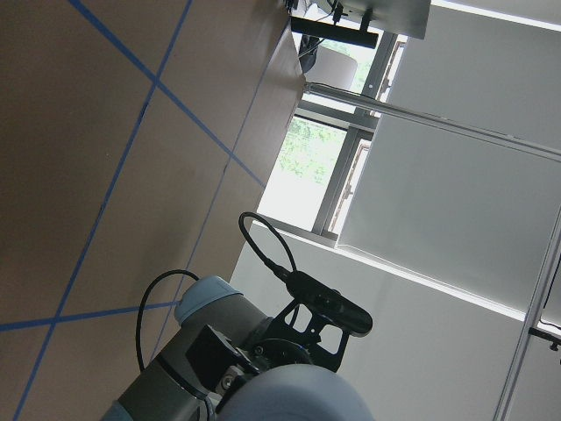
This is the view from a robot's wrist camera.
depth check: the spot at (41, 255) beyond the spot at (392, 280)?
No.

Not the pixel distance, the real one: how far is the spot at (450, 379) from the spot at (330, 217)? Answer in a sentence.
As the crow flies, the spot at (450, 379) to the spot at (330, 217) is 1.19 meters.

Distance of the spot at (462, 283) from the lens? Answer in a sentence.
Judging by eye, the spot at (462, 283) is 2.37 meters from the camera.

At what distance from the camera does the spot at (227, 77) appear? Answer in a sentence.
The spot at (227, 77) sits 0.87 meters from the camera.

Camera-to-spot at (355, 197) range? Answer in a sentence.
Relative to the camera, the spot at (355, 197) sits at a depth of 2.56 meters.

